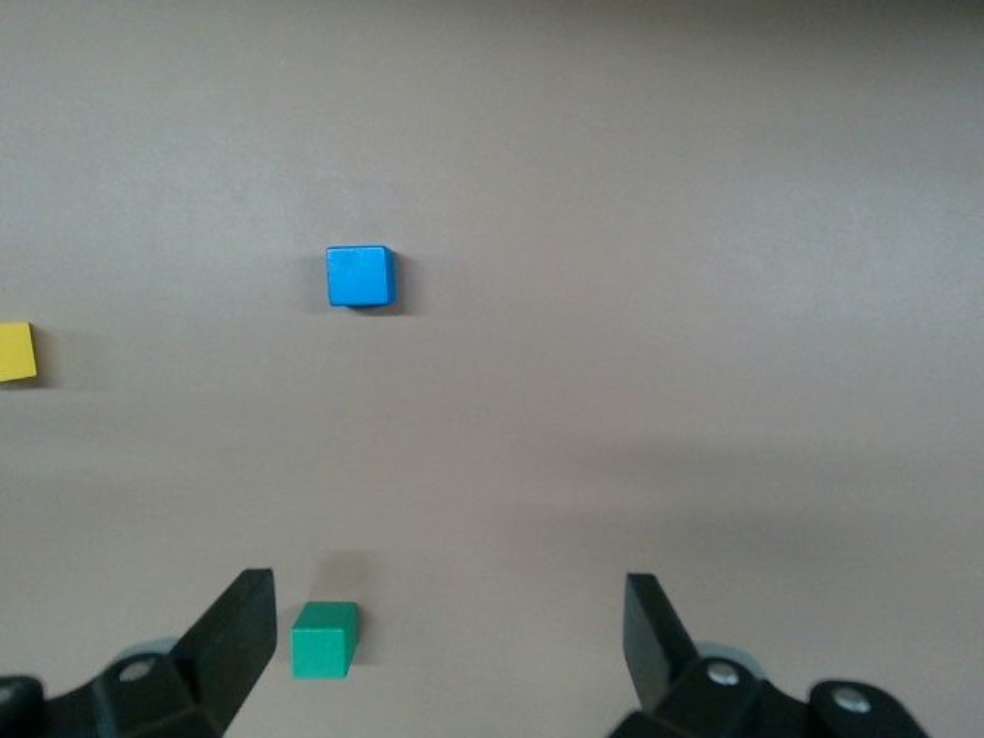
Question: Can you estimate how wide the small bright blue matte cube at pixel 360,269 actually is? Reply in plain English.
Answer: Roughly 5 centimetres.

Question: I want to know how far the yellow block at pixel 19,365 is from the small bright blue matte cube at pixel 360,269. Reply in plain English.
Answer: It comes to 32 centimetres.

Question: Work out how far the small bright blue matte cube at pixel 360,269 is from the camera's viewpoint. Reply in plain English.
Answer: 49 centimetres.

